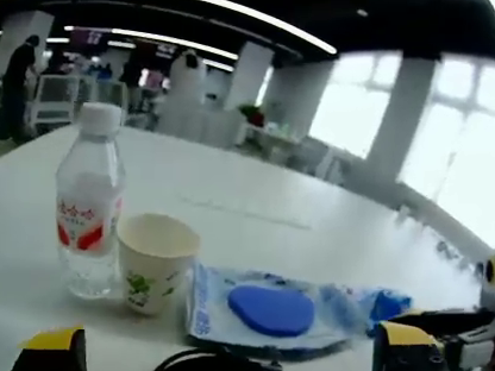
Once the photo is flipped top to bottom, which side of the frame holds the bottle located at 91,174, right or left? Answer: left
Is the paper cup located at 154,275 closer to the image's left edge than to its right edge? Answer: yes
